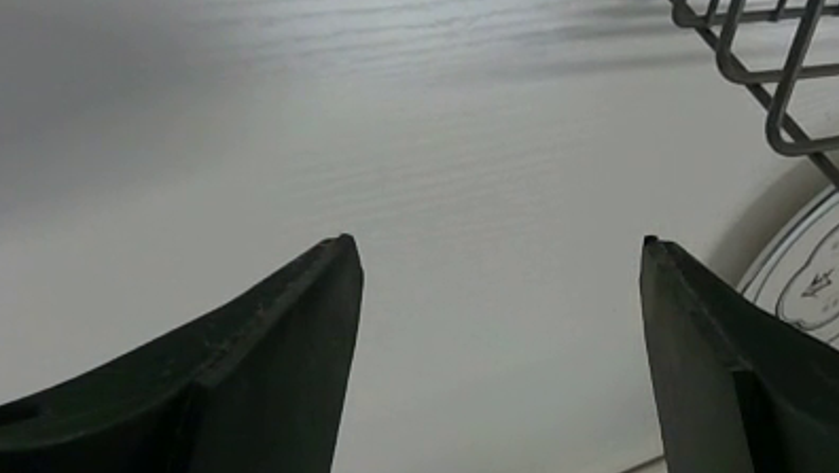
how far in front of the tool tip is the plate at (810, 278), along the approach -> Around 0.132m forward.
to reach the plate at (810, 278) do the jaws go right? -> Yes
